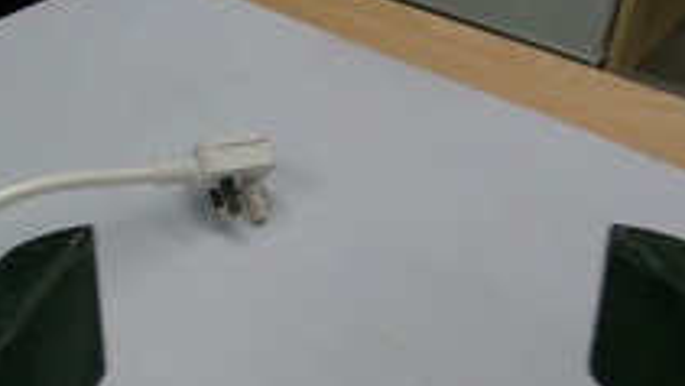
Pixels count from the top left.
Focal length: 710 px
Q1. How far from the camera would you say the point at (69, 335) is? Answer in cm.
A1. The depth is 8.5 cm.

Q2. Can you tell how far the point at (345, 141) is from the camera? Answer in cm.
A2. Maybe 36.7 cm.

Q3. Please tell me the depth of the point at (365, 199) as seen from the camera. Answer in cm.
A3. Depth: 33.2 cm.

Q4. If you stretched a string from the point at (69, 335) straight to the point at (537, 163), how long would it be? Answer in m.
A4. Best guess: 0.298 m.

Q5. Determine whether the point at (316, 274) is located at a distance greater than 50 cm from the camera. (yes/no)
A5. No

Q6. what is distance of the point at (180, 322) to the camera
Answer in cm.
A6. The depth is 27.4 cm.

